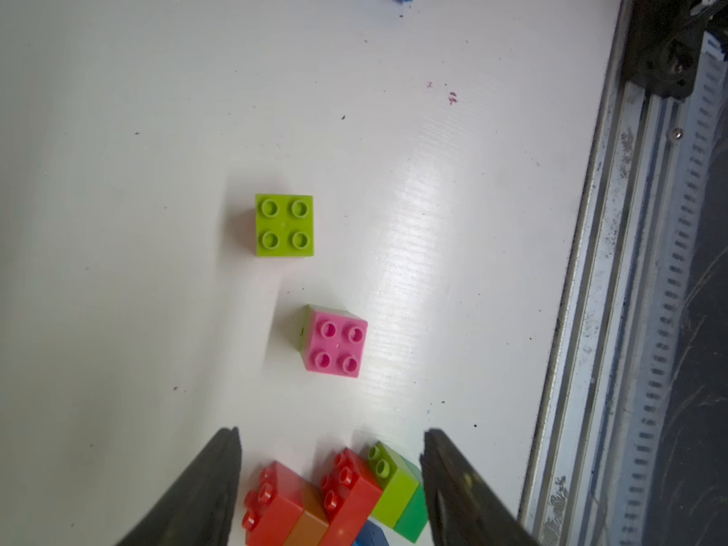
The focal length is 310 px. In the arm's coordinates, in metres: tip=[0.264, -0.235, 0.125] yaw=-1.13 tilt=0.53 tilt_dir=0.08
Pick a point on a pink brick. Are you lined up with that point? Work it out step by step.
Pink brick: pixel (335, 342)
Where the gripper would land: (297, 356)
Error right in the image ≈ 0.018 m
Error up in the image ≈ 0.016 m
Image right, in the arm's axes = (cos(yaw), sin(yaw)) = (cos(-1.13), sin(-1.13)) = (0.427, -0.904)
Image up, in the arm's axes = (-sin(yaw), cos(yaw)) = (0.904, 0.427)
Move = error right · image right + error up · image up = 0.018 · (0.427, -0.904) + 0.016 · (0.904, 0.427) = (0.022, -0.009) m
Goal = tip + move = (0.264, -0.235) + (0.022, -0.009) = (0.286, -0.244) m
Length of the move = √(0.022² + (-0.009)²) = 0.024 m
Lined up (within 0.02 m)? 0.024 ≥ 0.02, so no
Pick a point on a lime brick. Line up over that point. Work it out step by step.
Lime brick: pixel (284, 225)
Where the gripper would land: (297, 356)
Error right in the image ≈ -0.010 m
Error up in the image ≈ 0.077 m
Image right, in the arm's axes = (cos(yaw), sin(yaw)) = (cos(-1.13), sin(-1.13)) = (0.427, -0.904)
Image up, in the arm's axes = (-sin(yaw), cos(yaw)) = (0.904, 0.427)
Move = error right · image right + error up · image up = -0.010 · (0.427, -0.904) + 0.077 · (0.904, 0.427) = (0.065, 0.042) m
Goal = tip + move = (0.264, -0.235) + (0.065, 0.042) = (0.329, -0.193) m
Length of the move = √(0.065² + 0.042²) = 0.077 m
Already lined up (within 0.02 m)? 0.077 ≥ 0.02, so no
